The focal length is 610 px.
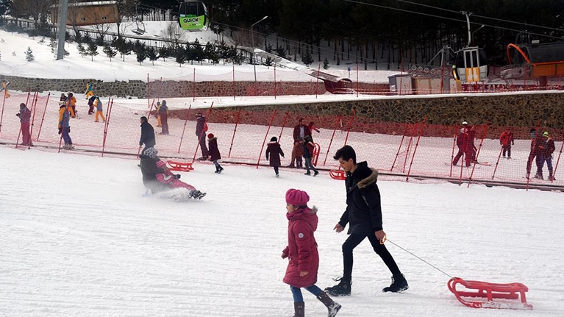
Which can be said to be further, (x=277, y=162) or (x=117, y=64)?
(x=117, y=64)

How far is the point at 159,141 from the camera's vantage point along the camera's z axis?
21.5 m

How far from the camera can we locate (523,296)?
6696mm

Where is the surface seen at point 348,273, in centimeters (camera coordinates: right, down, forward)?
(75, 130, 686)

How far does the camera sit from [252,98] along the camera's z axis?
114ft

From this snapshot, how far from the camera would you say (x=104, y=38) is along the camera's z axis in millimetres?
53560

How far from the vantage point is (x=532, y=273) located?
8.00 m

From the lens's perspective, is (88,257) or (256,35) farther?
(256,35)

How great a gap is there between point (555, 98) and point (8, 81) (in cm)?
2864

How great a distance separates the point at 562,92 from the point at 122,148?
22.7 m

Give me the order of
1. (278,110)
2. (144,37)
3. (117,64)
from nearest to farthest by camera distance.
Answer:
(278,110), (117,64), (144,37)

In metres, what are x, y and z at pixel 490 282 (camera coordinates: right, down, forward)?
(2.62, 1.55, 7.58)

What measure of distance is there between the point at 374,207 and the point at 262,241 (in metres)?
3.33

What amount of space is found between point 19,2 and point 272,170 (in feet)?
159

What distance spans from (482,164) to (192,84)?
20.4 meters

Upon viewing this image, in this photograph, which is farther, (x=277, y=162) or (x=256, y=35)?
(x=256, y=35)

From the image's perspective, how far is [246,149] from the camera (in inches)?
864

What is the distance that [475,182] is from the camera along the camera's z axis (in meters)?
17.1

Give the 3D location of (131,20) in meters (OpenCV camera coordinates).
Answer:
(-15.18, -13.92, 62.41)

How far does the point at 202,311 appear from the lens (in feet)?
21.1

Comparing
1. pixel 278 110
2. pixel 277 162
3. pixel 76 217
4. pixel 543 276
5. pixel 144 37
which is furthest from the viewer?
pixel 144 37

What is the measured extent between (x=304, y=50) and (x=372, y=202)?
5393 cm

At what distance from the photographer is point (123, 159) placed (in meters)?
17.9
